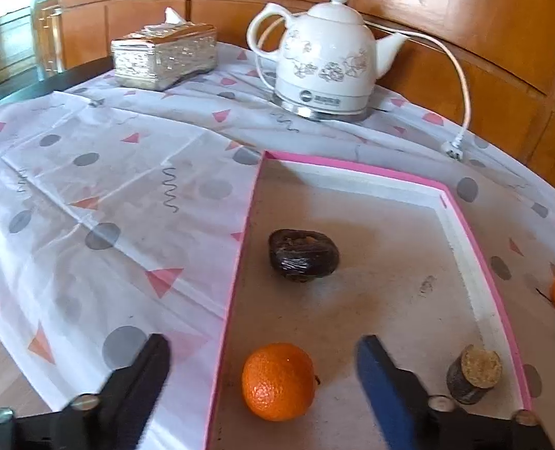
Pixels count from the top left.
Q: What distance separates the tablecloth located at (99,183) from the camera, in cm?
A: That's 27.6 cm.
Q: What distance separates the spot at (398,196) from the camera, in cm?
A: That's 30.1 cm.
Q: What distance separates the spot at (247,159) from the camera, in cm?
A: That's 32.7 cm.
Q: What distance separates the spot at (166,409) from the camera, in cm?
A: That's 14.2 cm.
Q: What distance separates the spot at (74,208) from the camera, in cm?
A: That's 24.4 cm.
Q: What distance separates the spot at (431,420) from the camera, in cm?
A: That's 6.2 cm.
